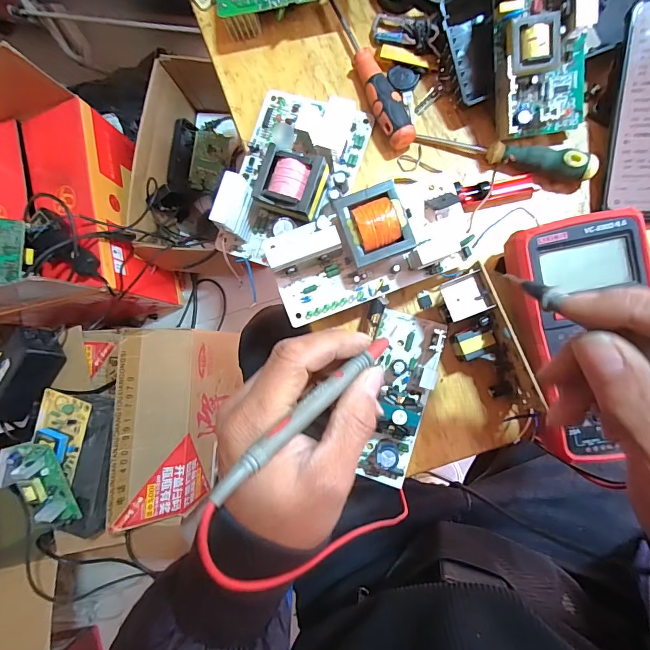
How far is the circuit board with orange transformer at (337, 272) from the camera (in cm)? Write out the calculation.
Edges: (276, 282), (464, 213)
Real span across the line of sight ~ 15.9 cm
Span in the image = sqrt((464 - 276)**2 + (282 - 213)**2) = 200 px
Focal length ~ 390 px
Distance from the camera = focal length * real span / span in the image = 390 * 15.9 / 200 = 31.0 cm
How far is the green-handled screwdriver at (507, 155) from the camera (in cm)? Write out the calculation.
Edges: (416, 142), (599, 164)
Real span across the line of sight ~ 15.9 cm
Span in the image = sqrt((599 - 416)**2 + (164 - 142)**2) = 184 px
Distance from the camera = focal length * real span / span in the image = 390 * 15.9 / 184 = 33.7 cm
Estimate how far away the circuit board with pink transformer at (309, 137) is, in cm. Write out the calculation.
Edges: (332, 96), (244, 260)
Real span across the line of sight ~ 16.6 cm
Span in the image = sqrt((332 - 244)**2 + (260 - 96)**2) = 186 px
Distance from the camera = focal length * real span / span in the image = 390 * 16.6 / 186 = 34.8 cm
